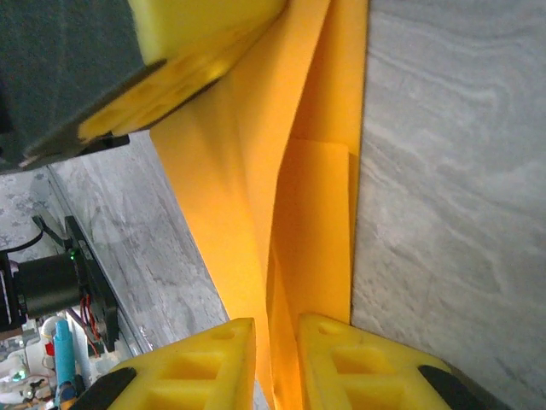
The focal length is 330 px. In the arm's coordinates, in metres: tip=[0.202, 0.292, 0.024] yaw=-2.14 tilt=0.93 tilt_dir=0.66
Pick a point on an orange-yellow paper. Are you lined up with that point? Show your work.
Orange-yellow paper: pixel (294, 89)
Spot straight below the gripper: (293, 324)
Error right in the picture ≈ 0.003 m
Error up in the picture ≈ 0.065 m
Picture right, in the arm's axes = (cos(yaw), sin(yaw)) = (cos(-2.14), sin(-2.14)) = (-0.539, -0.842)
Picture up, in the arm's axes = (-sin(yaw), cos(yaw)) = (0.842, -0.539)
Move = error right * picture right + error up * picture up = 0.003 * (-0.539, -0.842) + 0.065 * (0.842, -0.539) = (0.053, -0.038) m
Target = tip + move = (0.202, 0.292) + (0.053, -0.038) = (0.255, 0.254) m
Distance to move = sqrt(0.053^2 + (-0.038)^2) = 0.065 m
Lined up (within 0.02 m)? 0.065 >= 0.02, so no
